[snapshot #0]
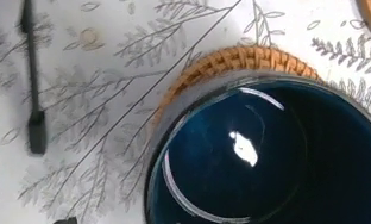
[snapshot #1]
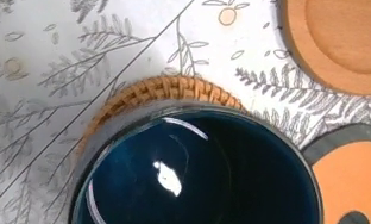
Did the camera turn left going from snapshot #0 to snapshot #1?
no
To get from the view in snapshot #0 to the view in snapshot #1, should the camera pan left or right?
right
